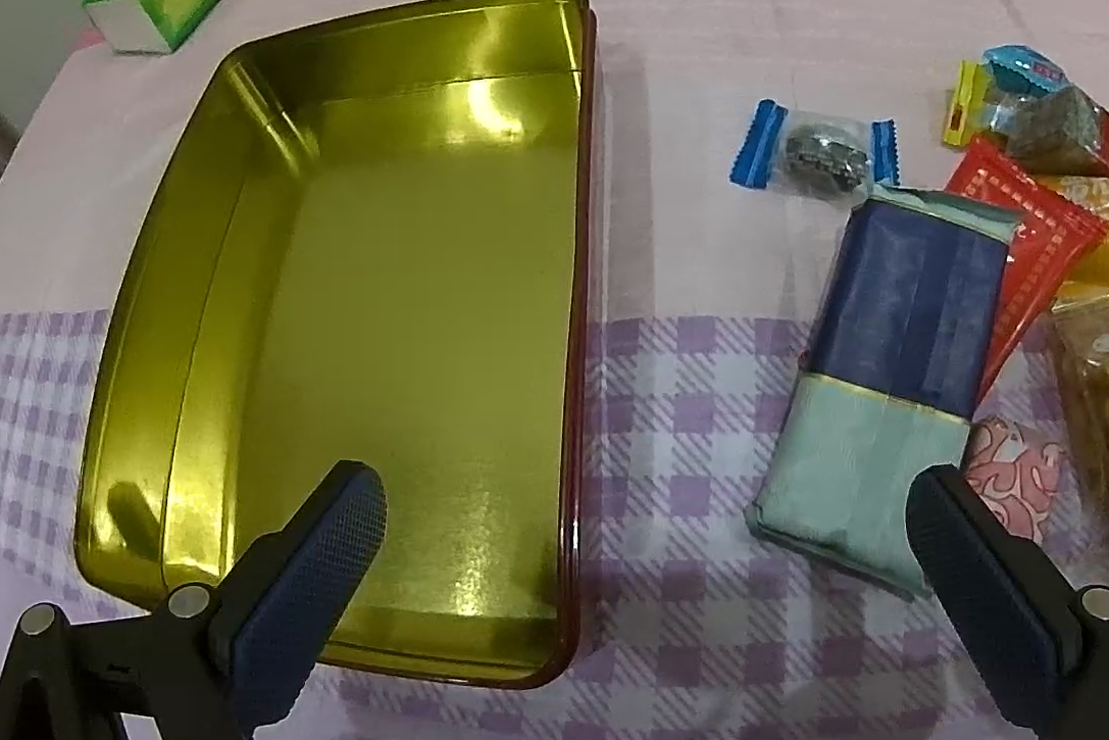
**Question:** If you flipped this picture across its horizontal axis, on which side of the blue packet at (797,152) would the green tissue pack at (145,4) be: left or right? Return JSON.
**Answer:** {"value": "left"}

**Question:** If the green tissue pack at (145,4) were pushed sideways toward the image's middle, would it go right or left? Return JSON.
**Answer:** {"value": "right"}

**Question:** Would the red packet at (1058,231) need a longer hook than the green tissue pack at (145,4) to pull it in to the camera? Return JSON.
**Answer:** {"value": "no"}

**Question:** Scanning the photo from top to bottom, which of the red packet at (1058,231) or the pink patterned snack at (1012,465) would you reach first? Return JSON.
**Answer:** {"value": "the red packet"}

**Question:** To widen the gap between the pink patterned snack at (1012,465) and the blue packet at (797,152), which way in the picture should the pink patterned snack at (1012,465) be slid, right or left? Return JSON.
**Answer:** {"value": "right"}

